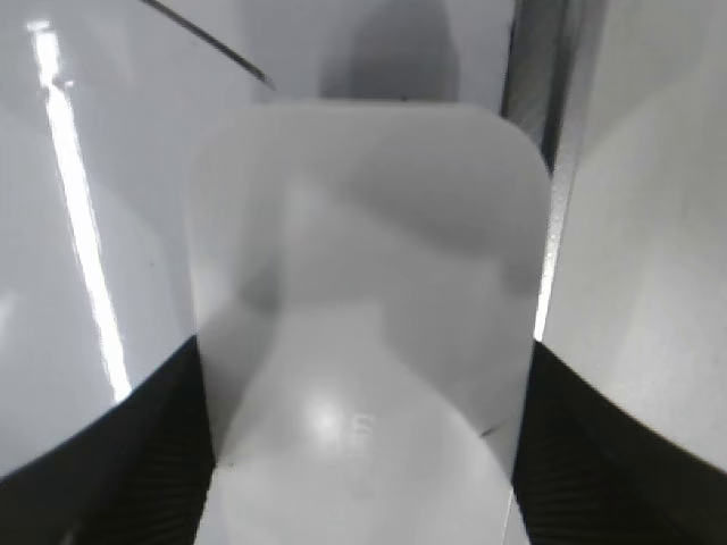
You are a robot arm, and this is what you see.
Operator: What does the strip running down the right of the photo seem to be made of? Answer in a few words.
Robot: Possibly metal
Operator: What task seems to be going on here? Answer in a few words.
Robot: Gripping or handling a pale object
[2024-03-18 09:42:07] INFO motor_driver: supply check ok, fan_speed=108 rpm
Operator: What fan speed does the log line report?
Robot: The log line reports a fan speed of 108 rpm.
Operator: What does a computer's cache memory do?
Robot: It keeps recently or often used data close at hand so the processor can get to it faster.
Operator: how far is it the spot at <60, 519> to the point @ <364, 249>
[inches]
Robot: About 2.2 inches.
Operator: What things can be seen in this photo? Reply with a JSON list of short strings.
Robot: ["pale grey rounded block-like object", "dark gripper fingers", "shiny light grey surface", "grey strip or edge", "thin dark rod-like thing"]
